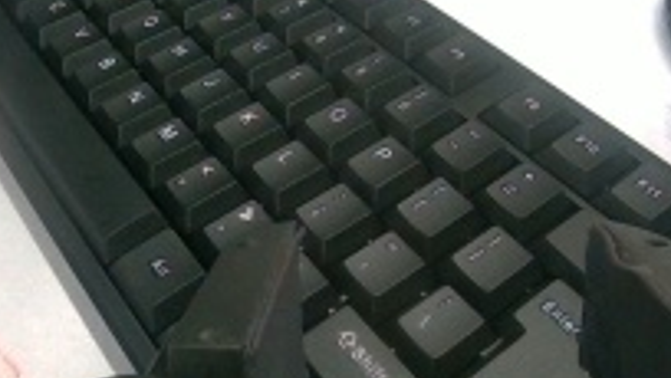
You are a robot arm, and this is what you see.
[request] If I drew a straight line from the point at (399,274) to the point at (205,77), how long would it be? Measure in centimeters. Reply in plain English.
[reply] Close to 8.6 cm.
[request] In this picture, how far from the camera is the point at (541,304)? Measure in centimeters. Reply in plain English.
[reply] Roughly 14.4 cm from the viewpoint.
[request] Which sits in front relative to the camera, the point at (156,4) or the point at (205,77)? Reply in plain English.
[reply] The point at (205,77) is in front.
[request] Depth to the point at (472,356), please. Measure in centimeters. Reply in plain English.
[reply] Close to 14.2 cm.
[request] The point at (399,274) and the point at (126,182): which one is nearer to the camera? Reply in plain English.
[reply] The point at (399,274), it seems.
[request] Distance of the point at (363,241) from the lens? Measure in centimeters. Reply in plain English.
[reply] I'd say 16.3 cm.
